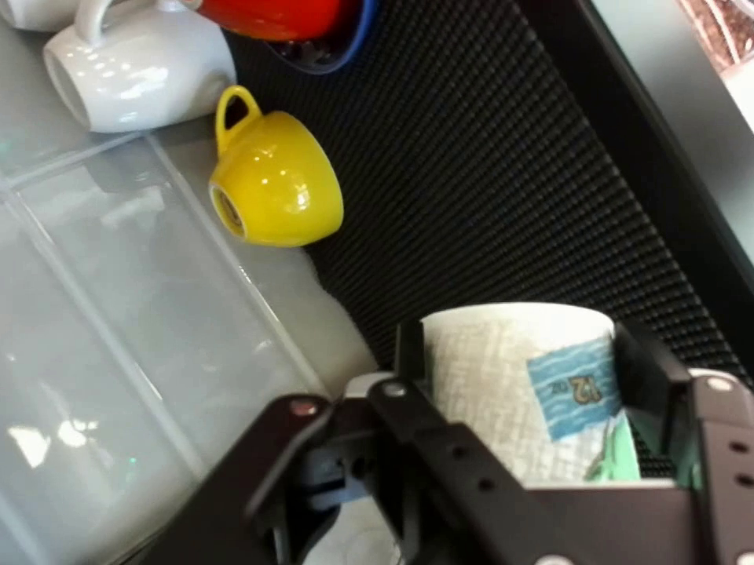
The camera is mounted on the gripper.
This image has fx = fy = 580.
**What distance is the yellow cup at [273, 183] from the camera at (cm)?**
36.8 centimeters.

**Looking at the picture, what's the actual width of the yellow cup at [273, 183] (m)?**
About 0.074 meters across.

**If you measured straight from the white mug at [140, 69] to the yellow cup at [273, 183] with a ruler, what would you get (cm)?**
roughly 11.9 centimeters

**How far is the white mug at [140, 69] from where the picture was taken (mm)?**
It's about 379 millimeters away.

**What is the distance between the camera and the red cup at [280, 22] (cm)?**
About 25.5 centimeters from the camera.

